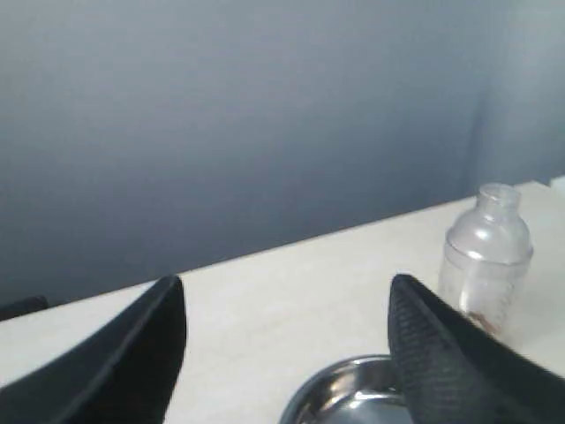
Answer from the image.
Of the point at <384, 356> and the point at <403, 268>, which has the smaller depth?
Answer: the point at <384, 356>
Any idea how far the point at <384, 356> is from the point at <403, 268>?
Answer: 24 cm
